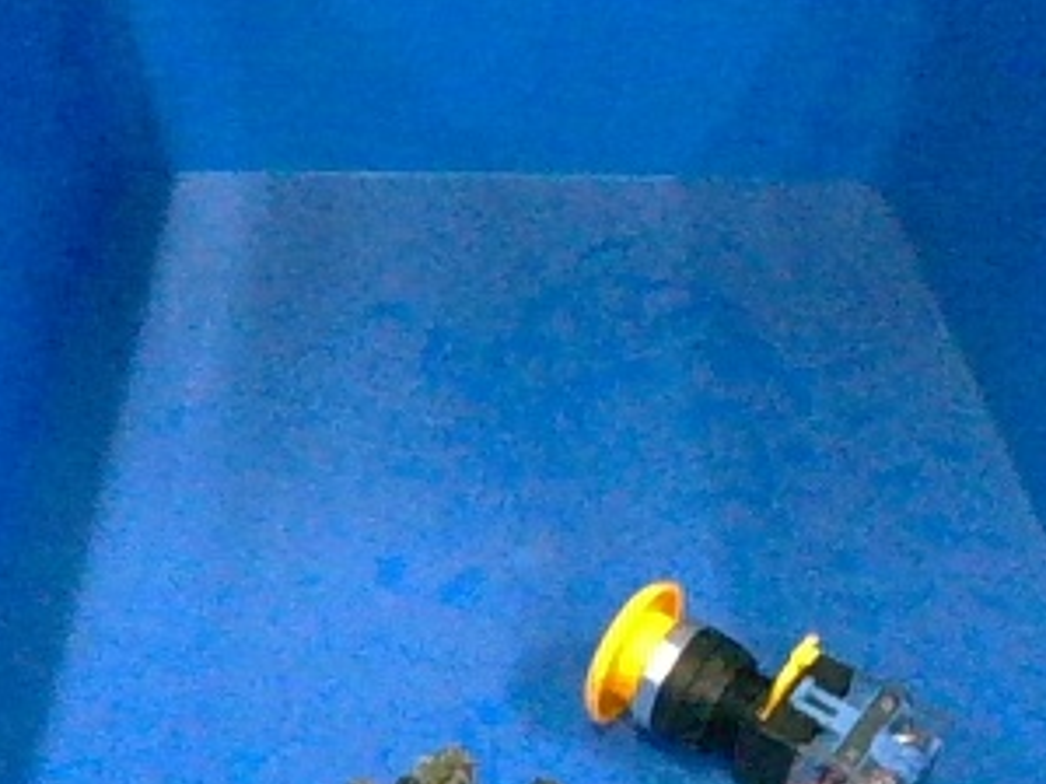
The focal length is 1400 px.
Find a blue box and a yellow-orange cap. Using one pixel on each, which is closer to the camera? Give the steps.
Blue box: at (348, 201), depth ~ 55.9 cm
Yellow-orange cap: at (620, 663), depth ~ 35.1 cm
Depths: 35.1 < 55.9
Closer: yellow-orange cap
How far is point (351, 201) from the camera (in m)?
0.559
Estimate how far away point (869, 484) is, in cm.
42.9
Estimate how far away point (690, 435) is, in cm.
45.0
